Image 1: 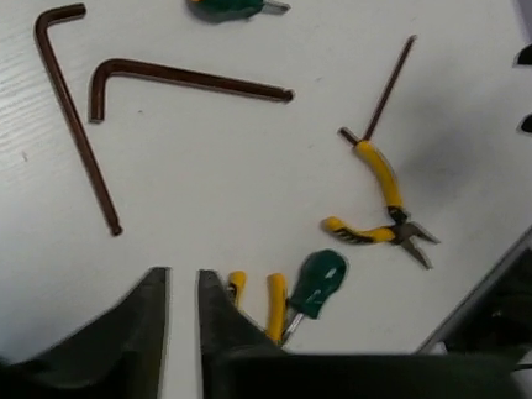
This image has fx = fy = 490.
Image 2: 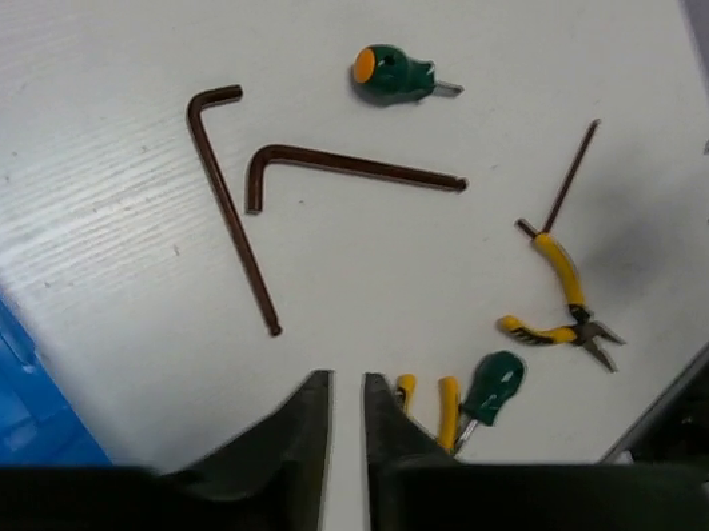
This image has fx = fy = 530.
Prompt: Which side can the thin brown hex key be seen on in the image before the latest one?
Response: left

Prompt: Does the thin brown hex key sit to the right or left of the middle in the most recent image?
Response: left

